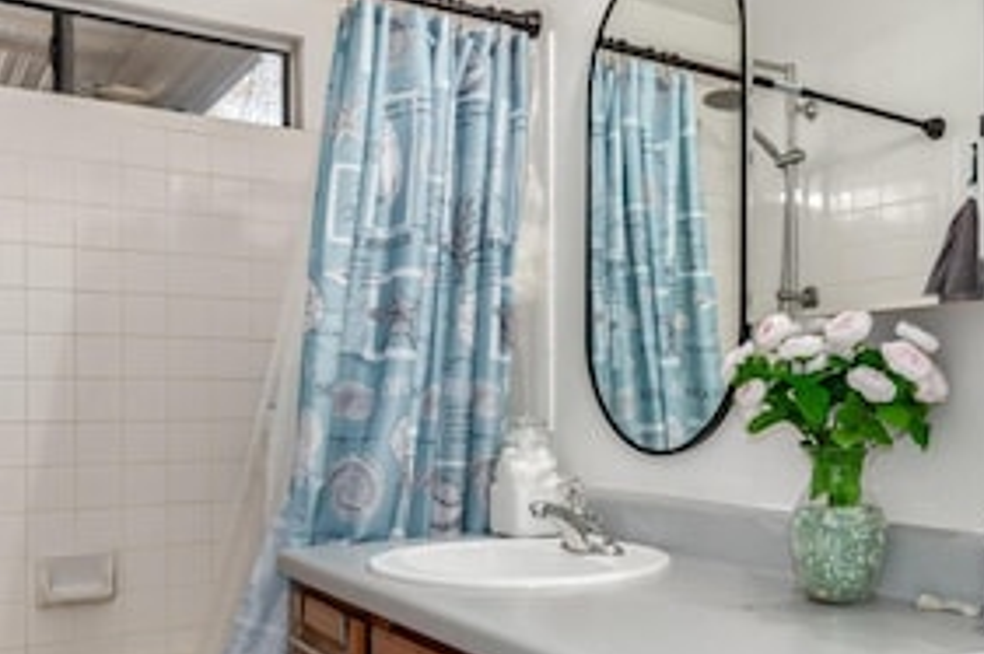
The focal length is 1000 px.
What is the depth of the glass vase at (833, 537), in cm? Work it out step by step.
Edges: (858, 450), (858, 604)
Physical span ≈ 20.6 cm
Span in pixels = 604 - 450 = 154 px
Depth = focal length · physical span / span in pixels = 1000 · 20.6 / 154 = 133.8 cm
